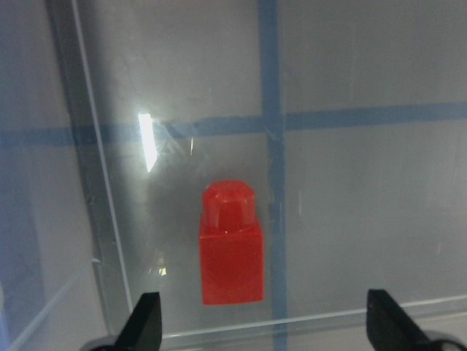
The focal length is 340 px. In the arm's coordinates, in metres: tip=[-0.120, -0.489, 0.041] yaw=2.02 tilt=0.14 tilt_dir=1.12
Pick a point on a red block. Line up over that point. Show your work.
Red block: pixel (230, 233)
Spot straight below the gripper: (259, 291)
Gap right in the image: about -0.013 m
Gap up in the image: about 0.031 m
Image right, in the arm's axes = (cos(yaw), sin(yaw)) = (cos(2.02), sin(2.02)) = (-0.434, 0.901)
Image up, in the arm's axes = (-sin(yaw), cos(yaw)) = (-0.901, -0.434)
Move = gap right * image right + gap up * image up = -0.013 * (-0.434, 0.901) + 0.031 * (-0.901, -0.434) = (-0.022, -0.025) m
New position = tip + move = (-0.120, -0.489) + (-0.022, -0.025) = (-0.142, -0.514) m
Length of the move = sqrt((-0.022)^2 + (-0.025)^2) = 0.033 m
Lined up before the move (within 0.02 m)? 0.033 >= 0.02, so no
